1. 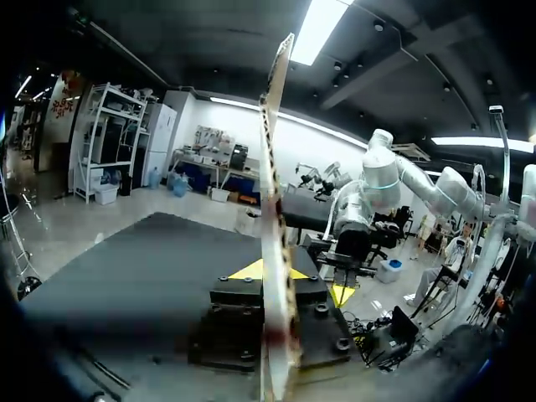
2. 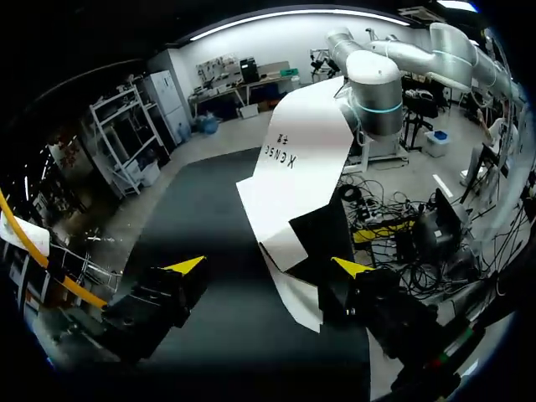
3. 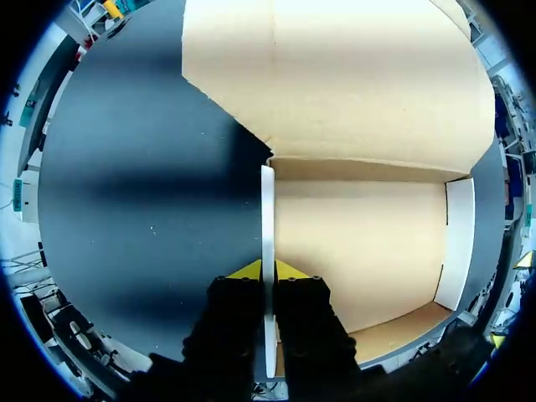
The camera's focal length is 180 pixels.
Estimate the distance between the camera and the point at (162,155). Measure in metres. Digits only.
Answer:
0.12
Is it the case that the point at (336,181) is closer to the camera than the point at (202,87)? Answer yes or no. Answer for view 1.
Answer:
Yes.
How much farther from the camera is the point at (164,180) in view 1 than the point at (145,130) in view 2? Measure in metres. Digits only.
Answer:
1.21
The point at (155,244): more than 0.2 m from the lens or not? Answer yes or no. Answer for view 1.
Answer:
Yes.
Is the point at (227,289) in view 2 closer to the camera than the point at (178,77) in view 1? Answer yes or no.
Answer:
Yes.
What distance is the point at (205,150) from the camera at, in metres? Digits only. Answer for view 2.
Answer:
2.93
